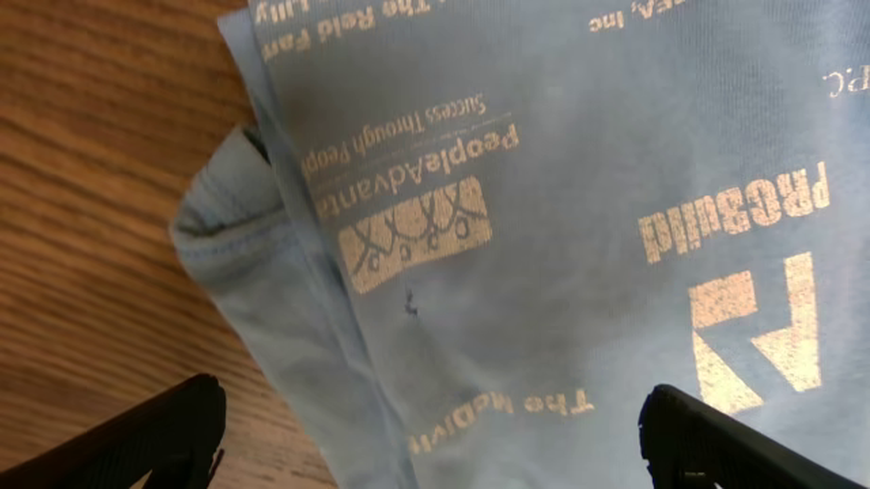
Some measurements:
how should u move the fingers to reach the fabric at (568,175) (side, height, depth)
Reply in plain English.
For the tool tip to get to the fabric at (568,175), move it 4 cm right, 4 cm up and 5 cm forward.
